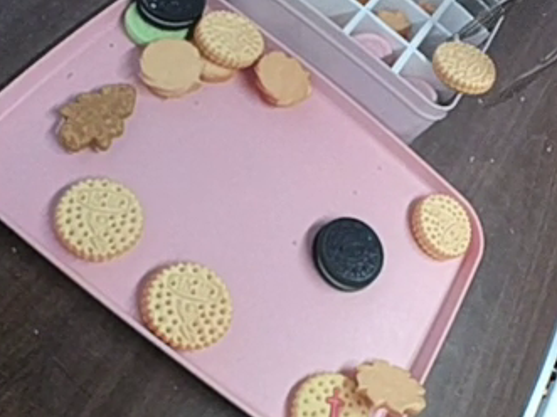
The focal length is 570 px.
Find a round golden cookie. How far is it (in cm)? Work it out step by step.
Position in the image: (96, 211)
Opposite edges: (54, 220), (142, 220)
Size in pixels = 142 − 54 = 88 px
Real size ≈ 4.8 cm
Depth = focal length × real size ÷ size in pixels = 570 × 4.8 ÷ 88 = 31.1 cm
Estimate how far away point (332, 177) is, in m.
0.369
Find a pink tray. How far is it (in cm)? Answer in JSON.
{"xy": [234, 177], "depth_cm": 34.0}
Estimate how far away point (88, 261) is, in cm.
28.9
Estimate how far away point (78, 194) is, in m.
0.290
